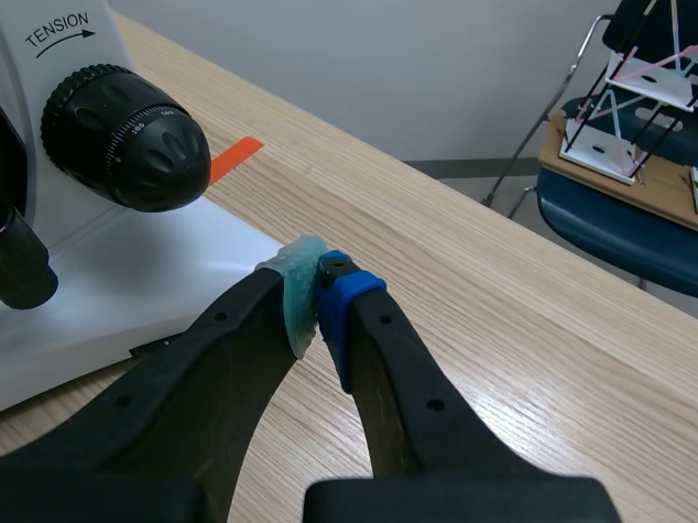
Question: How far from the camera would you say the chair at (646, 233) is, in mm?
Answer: 853 millimeters

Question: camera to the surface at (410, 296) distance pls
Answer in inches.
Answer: 12.4 inches

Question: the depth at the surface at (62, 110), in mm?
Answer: 178 millimeters

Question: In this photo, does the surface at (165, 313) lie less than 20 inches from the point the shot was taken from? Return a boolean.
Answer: true

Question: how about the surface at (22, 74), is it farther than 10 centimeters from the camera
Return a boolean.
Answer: true

